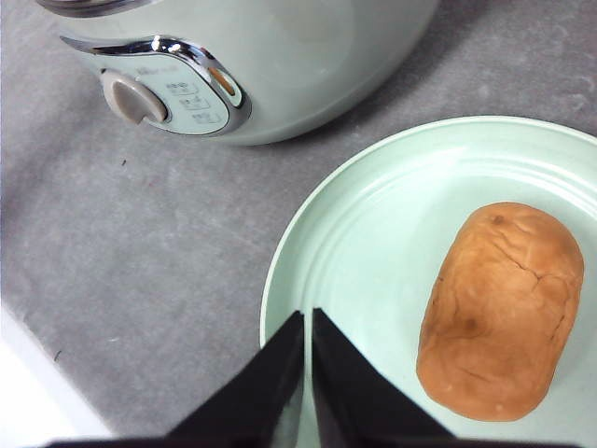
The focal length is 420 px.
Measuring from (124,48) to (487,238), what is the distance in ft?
0.615

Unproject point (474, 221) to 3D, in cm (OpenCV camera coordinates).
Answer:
(7.3, -0.1, 18.3)

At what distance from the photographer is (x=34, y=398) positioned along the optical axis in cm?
30.0

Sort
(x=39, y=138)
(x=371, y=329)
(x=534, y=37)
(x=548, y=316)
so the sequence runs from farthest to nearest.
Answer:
(x=39, y=138) → (x=534, y=37) → (x=371, y=329) → (x=548, y=316)

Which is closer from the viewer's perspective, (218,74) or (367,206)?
(218,74)

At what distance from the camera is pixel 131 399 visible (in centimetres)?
26.9

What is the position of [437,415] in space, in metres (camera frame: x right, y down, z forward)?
(0.062, 0.090, 0.199)

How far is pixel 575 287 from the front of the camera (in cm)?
15.7

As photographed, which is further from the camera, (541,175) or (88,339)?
(88,339)

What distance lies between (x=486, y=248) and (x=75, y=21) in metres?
0.219

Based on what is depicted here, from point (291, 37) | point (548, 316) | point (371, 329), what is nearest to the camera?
point (548, 316)

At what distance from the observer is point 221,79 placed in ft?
0.705

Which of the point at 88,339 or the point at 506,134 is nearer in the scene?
the point at 506,134

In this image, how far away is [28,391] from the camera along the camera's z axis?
0.999ft

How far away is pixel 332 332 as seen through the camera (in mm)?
109

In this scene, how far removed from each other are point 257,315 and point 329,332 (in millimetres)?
155

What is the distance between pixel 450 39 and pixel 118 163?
275 mm

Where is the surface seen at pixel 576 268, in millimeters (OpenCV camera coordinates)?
(102, 17, 160)

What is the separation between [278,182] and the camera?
28.8 centimetres

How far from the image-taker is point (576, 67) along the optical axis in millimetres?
237

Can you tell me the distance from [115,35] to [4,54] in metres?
0.447

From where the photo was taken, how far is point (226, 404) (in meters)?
0.076

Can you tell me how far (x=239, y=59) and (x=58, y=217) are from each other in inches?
9.85
